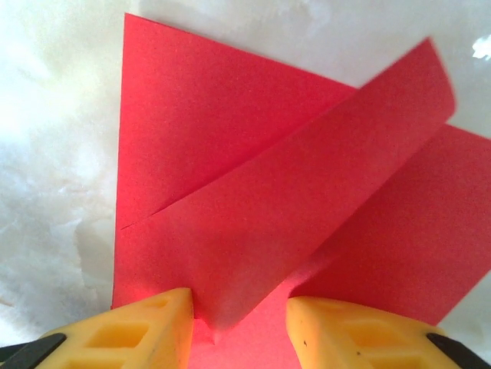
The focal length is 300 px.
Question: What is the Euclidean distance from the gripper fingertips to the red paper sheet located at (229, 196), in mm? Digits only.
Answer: 38

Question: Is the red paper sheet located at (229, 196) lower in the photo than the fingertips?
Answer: no

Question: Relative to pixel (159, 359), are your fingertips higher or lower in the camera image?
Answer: higher

